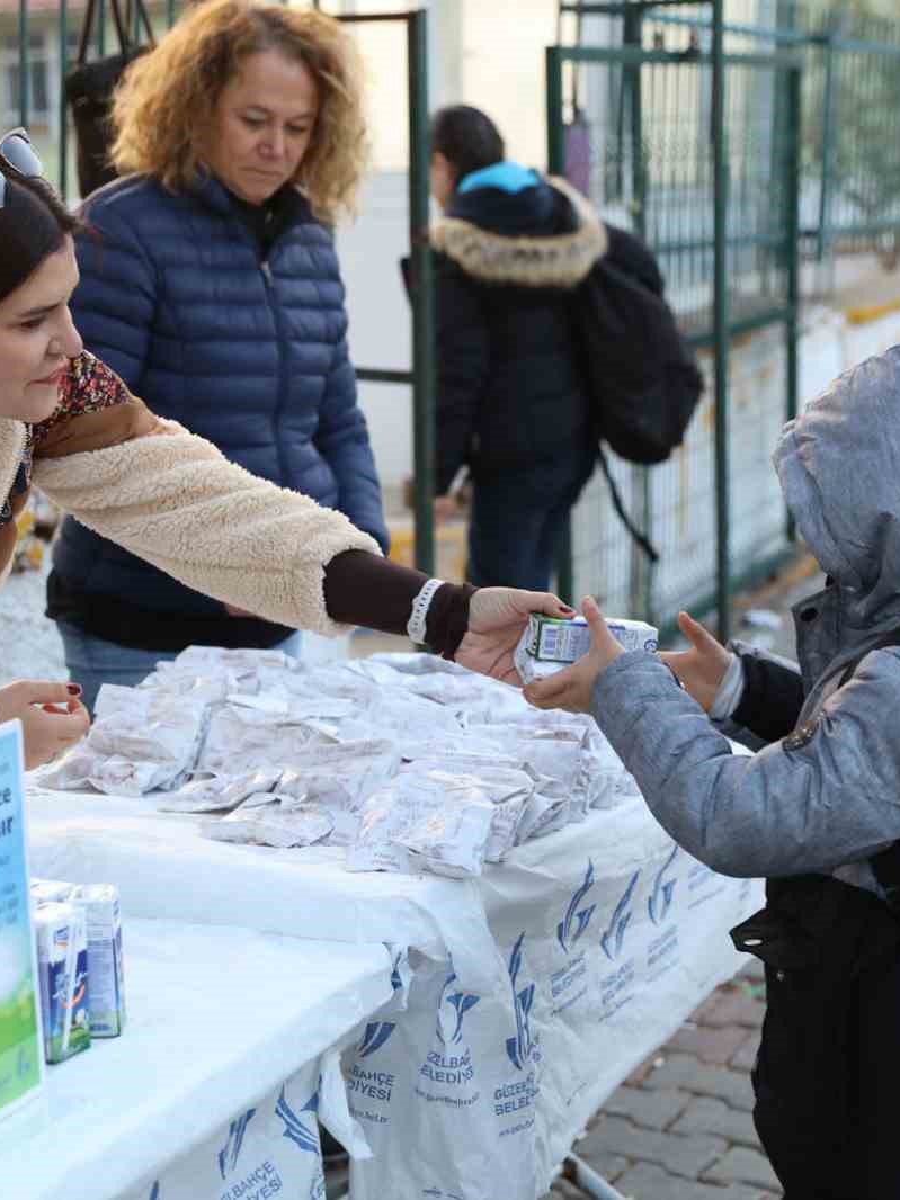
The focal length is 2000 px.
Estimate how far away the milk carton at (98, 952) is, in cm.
193.0
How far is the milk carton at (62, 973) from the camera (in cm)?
185.7
